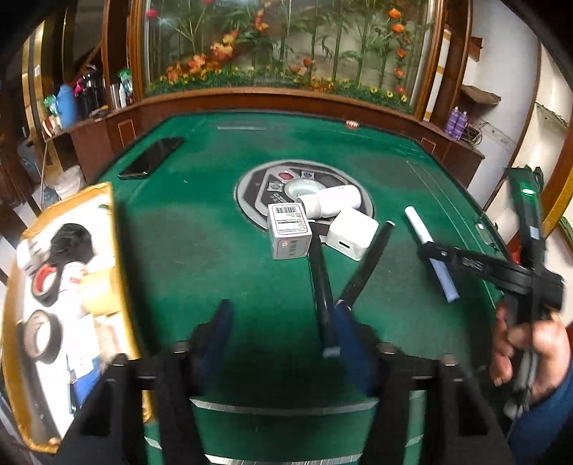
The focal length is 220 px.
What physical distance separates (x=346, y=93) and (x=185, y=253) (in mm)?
1308

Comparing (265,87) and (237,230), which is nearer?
(237,230)

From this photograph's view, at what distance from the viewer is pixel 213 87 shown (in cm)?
98.2

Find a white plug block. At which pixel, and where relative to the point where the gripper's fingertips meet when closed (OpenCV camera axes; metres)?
(353, 230), offset (0.073, -0.052, 0.091)

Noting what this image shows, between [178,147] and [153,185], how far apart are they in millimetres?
142

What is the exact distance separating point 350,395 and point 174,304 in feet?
0.54

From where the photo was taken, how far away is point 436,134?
39.87 inches

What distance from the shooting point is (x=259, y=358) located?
0.501 ft

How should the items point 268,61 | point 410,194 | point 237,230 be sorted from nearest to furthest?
point 237,230
point 410,194
point 268,61

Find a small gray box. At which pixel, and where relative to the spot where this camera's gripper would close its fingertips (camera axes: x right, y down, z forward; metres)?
(290, 232), offset (0.007, -0.048, 0.067)

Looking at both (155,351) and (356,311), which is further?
(356,311)

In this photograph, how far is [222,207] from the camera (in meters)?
0.26

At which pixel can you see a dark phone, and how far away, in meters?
(152, 157), 0.338 meters

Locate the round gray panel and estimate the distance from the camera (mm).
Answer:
(251,189), 293 mm

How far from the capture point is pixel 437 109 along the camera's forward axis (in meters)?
1.02

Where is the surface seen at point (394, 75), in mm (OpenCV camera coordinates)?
(692, -1062, 916)

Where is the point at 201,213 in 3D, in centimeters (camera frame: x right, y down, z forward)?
(-10.0, -4.1, 25.4)

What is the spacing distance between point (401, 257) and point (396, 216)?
0.08 meters

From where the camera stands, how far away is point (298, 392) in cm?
13.7

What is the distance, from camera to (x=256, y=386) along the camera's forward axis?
13.8 centimetres

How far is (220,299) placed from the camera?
183 millimetres
